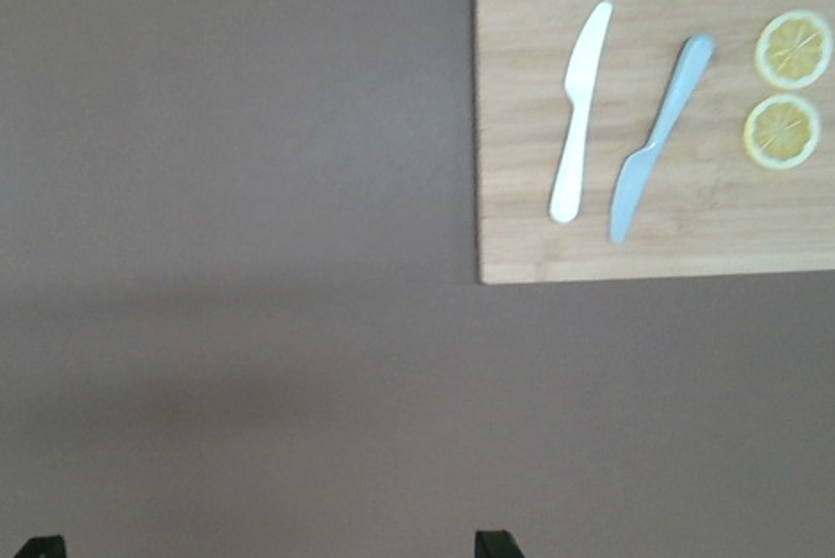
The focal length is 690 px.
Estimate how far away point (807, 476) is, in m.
0.600
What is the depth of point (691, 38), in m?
0.538
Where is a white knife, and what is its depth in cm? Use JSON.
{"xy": [588, 49], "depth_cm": 54.1}
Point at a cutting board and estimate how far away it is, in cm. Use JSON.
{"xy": [718, 214], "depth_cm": 56.0}
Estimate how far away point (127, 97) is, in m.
0.575
